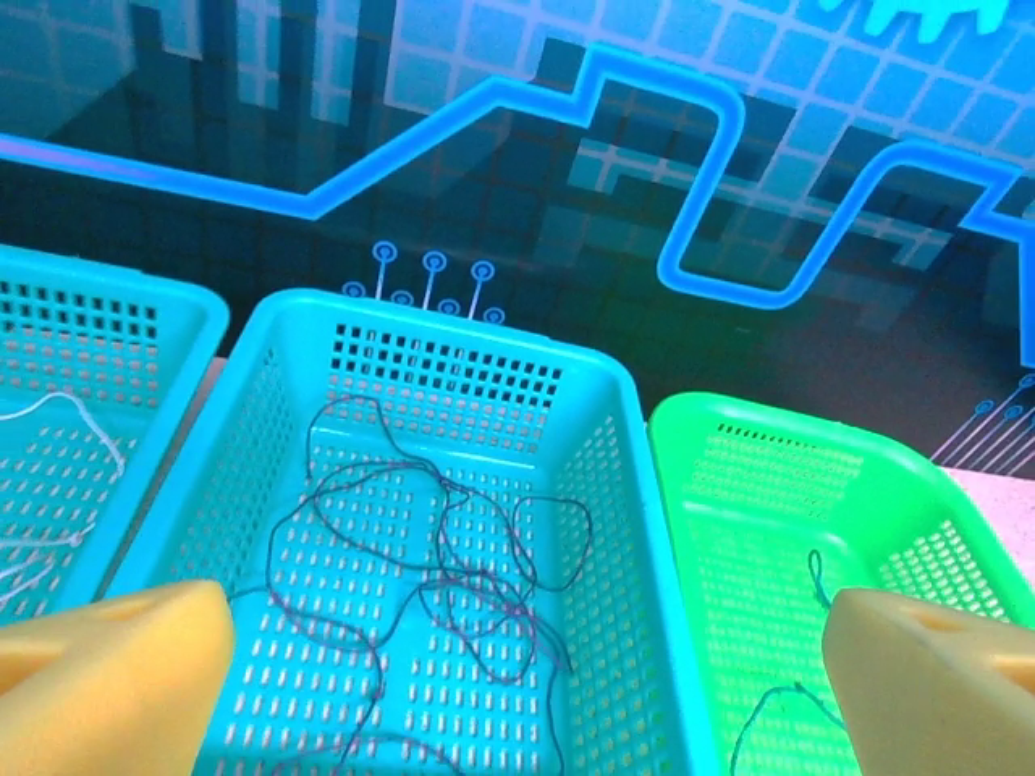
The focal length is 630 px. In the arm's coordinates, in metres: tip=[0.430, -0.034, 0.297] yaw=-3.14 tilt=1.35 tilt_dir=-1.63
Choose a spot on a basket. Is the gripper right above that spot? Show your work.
Basket: at (519, 413)
Spot straight below the gripper: below the image
Gap right in the image ≈ 0.060 m
Gap up in the image ≈ 0.307 m
Image right, in the arm's axes = (cos(yaw), sin(yaw)) = (cos(-3.14), sin(-3.14)) = (-1.000, -0.002)
Image up, in the arm's axes = (-sin(yaw), cos(yaw)) = (0.002, -1.000)
Move = gap right × image right + gap up × image up = 0.060 × (-1.000, -0.002) + 0.307 × (0.002, -1.000) = (-0.059, -0.307) m
New position = tip + move = (0.430, -0.034) + (-0.059, -0.307) = (0.371, -0.341) m
Length of the move = √((-0.059)² + (-0.307)²) = 0.313 m
Lined up (within 0.02 m)? 0.313 ≥ 0.02, so no
